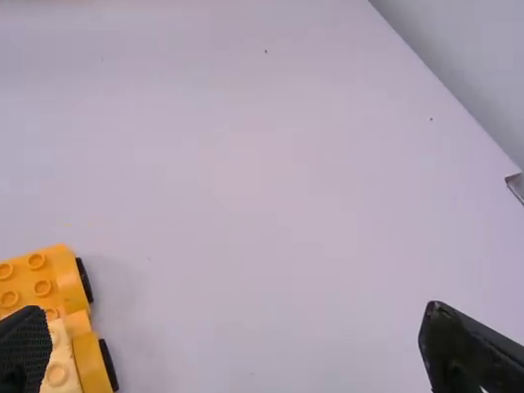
(1) What translation, sideways and vertical only, points the jaws at the paler yellow block at (59, 376)? In m, please.
Solution: left 0.076, down 0.077
(2) Please estimate how far the paler yellow block at (59, 376) lies ahead of the gripper tips along its pointing axis. In m, please. Number only.
Solution: 0.044
